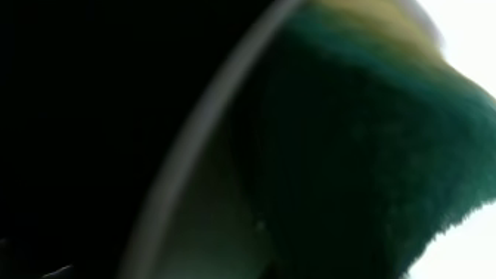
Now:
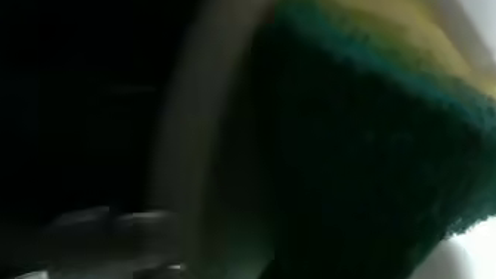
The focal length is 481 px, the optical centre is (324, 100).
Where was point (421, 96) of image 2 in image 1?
moved
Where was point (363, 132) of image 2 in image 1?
moved
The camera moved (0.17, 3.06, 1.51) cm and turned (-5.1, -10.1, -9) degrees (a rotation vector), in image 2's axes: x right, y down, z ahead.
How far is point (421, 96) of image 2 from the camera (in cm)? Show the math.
Same point in image 1: it moved, so can't triangulate
Depth by eye ≈ 7.7 cm
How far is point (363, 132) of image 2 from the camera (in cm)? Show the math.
Same point in image 1: it moved, so can't triangulate
Depth by eye ≈ 7.5 cm
